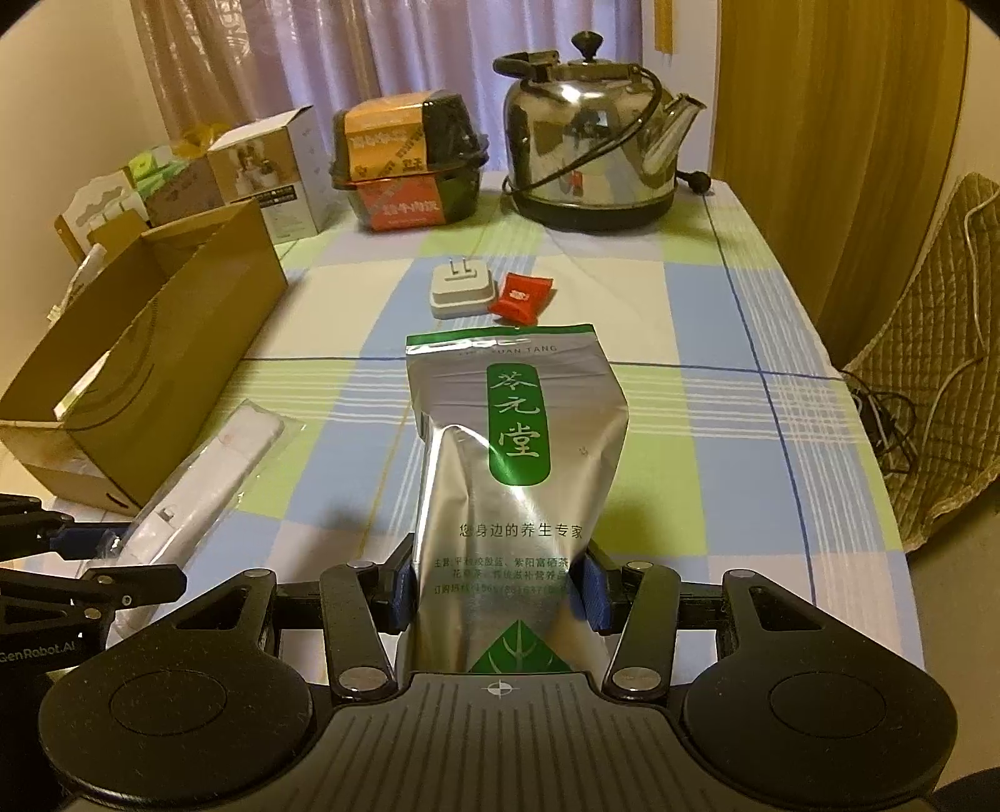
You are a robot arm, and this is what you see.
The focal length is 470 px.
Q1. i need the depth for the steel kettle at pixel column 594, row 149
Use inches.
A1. It's roughly 16.9 inches from the lens.

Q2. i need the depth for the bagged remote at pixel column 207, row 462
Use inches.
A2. It's roughly 8.2 inches from the lens.

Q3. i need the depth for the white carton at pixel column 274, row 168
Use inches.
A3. It's roughly 19.8 inches from the lens.

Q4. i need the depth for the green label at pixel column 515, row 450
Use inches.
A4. It's roughly 4.8 inches from the lens.

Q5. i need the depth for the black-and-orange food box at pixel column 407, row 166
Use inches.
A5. It's roughly 18.7 inches from the lens.

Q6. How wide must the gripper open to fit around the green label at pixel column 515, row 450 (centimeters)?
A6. About 1.6 centimeters across.

